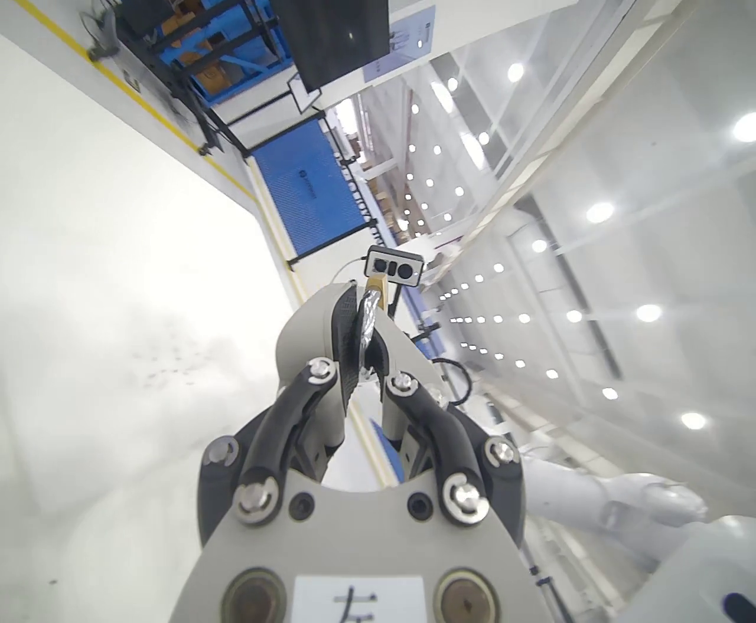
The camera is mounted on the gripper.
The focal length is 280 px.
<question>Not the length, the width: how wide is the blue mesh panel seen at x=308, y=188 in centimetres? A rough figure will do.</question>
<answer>84 centimetres wide.</answer>
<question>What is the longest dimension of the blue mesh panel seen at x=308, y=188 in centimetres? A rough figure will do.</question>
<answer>I'd say 135 centimetres.</answer>
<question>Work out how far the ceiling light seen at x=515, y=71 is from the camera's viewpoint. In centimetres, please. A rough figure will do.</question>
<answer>I'd estimate 379 centimetres.</answer>
